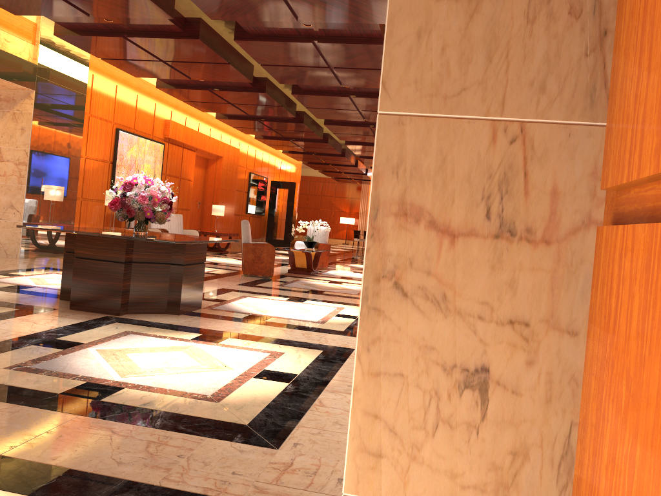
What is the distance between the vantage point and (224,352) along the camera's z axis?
4223mm

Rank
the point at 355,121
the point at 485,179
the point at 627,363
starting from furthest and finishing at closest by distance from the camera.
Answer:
the point at 355,121 > the point at 485,179 > the point at 627,363

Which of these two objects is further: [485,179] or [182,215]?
[182,215]

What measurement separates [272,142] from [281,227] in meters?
7.87

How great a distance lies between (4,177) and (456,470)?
10.2m

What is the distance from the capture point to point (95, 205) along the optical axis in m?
11.2

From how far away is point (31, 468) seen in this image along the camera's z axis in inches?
84.5

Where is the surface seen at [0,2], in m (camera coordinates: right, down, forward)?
(-3.93, -2.64, 6.80)

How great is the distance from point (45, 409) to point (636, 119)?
2899 mm

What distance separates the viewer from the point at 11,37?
8.82 metres

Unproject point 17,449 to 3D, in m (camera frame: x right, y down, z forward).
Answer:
(-1.25, 0.90, 2.29)

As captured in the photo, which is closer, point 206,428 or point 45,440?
point 45,440

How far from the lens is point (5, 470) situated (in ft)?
6.93

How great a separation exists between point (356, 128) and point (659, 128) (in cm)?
1281

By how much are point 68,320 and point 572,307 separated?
483 centimetres

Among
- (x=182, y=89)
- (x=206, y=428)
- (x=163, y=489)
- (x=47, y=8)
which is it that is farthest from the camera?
(x=182, y=89)

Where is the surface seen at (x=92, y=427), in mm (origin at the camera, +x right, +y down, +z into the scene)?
(-1079, 916, 2594)

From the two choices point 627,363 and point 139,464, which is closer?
point 627,363

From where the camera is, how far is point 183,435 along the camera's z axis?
8.51 feet

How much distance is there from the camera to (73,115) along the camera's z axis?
10274 millimetres

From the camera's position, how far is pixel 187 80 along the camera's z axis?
10.3m

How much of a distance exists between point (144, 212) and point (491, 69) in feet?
17.6

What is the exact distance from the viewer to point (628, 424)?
23.2 inches
